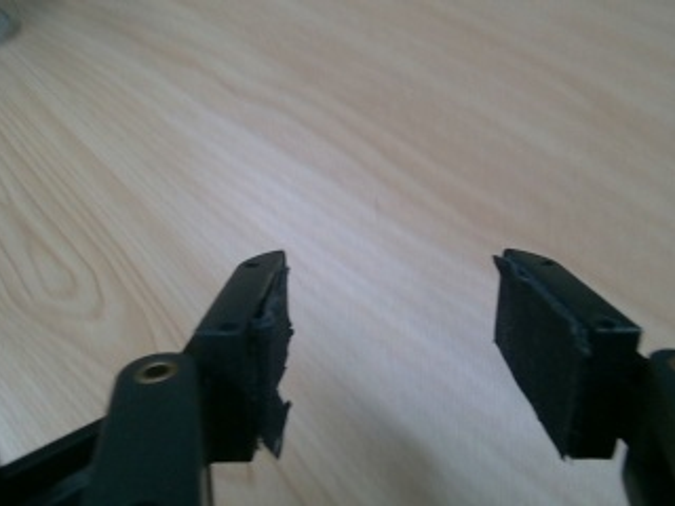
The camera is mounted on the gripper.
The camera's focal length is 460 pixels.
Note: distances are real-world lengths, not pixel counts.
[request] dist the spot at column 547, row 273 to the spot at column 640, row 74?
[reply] 0.234m
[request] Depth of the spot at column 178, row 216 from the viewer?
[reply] 0.180m
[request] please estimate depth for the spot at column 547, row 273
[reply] 0.083m
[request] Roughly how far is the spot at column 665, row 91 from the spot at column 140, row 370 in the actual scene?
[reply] 0.289m
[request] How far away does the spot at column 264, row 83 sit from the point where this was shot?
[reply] 0.231m
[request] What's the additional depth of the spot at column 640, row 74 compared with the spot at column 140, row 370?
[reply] 0.181m
